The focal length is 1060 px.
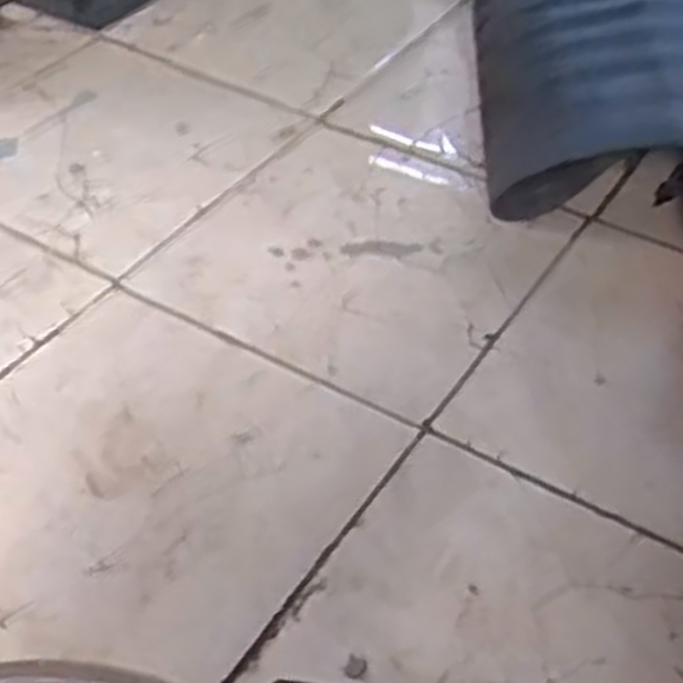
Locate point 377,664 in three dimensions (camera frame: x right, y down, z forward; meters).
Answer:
(0.030, 0.269, 0.890)

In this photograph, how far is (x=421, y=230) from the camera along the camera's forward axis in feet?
4.220

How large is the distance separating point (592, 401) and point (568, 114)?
40.8cm

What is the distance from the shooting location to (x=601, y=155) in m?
1.305

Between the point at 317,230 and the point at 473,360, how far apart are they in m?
0.273

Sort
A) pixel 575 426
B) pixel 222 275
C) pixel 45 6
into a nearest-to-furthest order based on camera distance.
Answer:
pixel 575 426 < pixel 222 275 < pixel 45 6

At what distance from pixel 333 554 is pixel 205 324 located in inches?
13.20

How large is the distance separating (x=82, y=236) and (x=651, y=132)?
0.708m

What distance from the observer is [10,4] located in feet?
5.424

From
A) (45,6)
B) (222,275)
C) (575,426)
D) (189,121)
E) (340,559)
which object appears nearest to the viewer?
(340,559)

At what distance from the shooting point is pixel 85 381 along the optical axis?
111.6 cm

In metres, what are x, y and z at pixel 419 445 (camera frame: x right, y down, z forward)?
(0.077, 0.103, 1.047)

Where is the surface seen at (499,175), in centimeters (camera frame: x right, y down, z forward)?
(19.8, -20.8, 131.0)

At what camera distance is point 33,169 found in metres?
1.373

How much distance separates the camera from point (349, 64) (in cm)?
152.9

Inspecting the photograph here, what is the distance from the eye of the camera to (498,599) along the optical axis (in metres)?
0.927

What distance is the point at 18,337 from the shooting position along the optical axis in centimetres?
116.1

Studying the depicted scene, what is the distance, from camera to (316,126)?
55.91 inches

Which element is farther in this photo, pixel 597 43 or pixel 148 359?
pixel 597 43

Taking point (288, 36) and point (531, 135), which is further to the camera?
point (288, 36)

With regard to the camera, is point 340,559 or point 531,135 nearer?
point 340,559

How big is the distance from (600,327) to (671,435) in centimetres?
14.7

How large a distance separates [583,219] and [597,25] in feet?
0.823
